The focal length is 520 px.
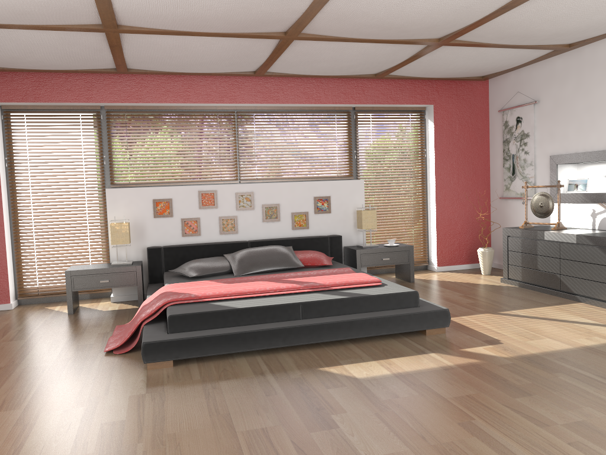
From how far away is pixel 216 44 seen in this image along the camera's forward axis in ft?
14.4

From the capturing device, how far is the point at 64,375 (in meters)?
3.29

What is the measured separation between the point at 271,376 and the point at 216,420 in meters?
0.63

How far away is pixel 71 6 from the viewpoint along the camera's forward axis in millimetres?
3424

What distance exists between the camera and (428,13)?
3744 mm

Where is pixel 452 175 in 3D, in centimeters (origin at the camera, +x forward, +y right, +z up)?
(668, 190, 66)

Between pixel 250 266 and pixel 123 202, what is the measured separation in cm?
159

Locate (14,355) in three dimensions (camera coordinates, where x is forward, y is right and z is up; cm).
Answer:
(377, -207, -92)

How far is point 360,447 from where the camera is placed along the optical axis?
223 centimetres

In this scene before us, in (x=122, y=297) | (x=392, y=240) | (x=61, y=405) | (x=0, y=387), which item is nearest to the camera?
(x=61, y=405)

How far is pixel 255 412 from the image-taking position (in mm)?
2639

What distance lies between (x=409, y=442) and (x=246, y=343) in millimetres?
1475

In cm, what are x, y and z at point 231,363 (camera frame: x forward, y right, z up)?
(341, -47, -88)

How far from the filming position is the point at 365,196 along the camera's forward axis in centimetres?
663

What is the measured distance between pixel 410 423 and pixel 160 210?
3.95 metres

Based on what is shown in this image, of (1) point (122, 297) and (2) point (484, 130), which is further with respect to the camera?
(2) point (484, 130)

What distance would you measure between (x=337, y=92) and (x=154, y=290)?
10.1ft

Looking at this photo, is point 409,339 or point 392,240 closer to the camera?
point 409,339

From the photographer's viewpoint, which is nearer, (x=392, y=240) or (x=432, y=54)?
(x=432, y=54)

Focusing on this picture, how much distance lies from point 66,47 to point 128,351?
8.22 feet

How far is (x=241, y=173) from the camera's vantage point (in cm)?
613

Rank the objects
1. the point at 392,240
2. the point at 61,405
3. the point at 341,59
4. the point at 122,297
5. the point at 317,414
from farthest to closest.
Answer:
1. the point at 392,240
2. the point at 122,297
3. the point at 341,59
4. the point at 61,405
5. the point at 317,414

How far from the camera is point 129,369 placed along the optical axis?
11.0 ft
